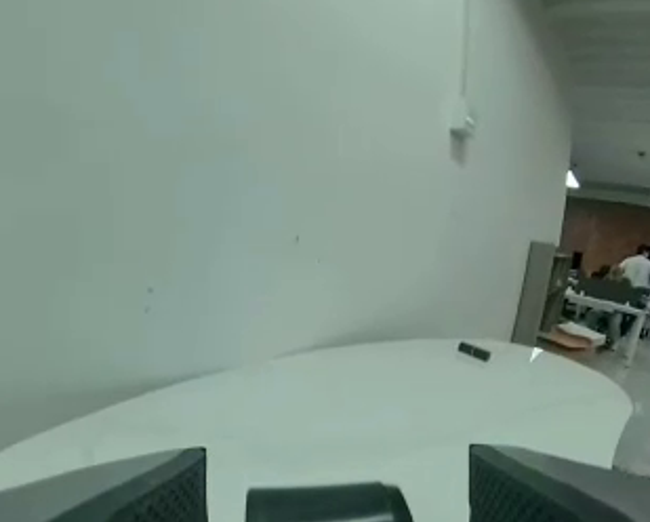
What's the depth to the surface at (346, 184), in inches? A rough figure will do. The surface at (346, 184) sits about 25 inches away.
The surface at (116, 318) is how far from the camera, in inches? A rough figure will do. 16 inches, roughly.
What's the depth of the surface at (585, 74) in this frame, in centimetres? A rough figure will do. Somewhere near 210 centimetres.
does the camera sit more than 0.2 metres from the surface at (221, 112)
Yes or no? yes
